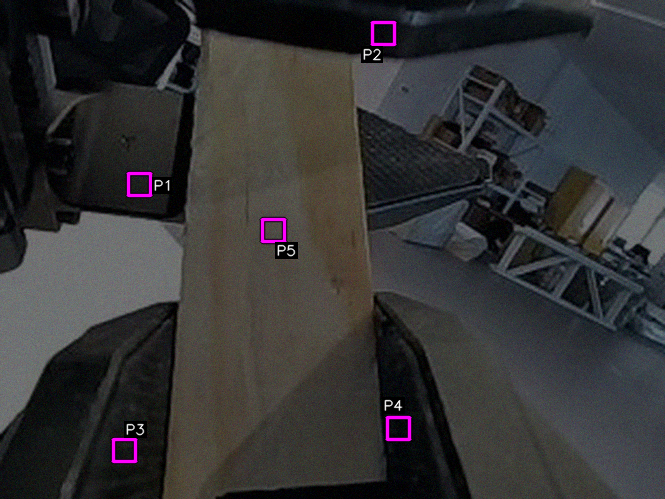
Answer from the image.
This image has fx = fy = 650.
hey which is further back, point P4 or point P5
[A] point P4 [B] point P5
[B] point P5
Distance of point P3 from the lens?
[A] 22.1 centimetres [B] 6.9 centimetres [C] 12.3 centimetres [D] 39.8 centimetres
[B] 6.9 centimetres
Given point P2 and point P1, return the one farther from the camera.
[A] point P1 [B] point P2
[A] point P1
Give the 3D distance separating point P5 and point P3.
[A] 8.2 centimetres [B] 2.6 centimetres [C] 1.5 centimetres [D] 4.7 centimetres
[D] 4.7 centimetres
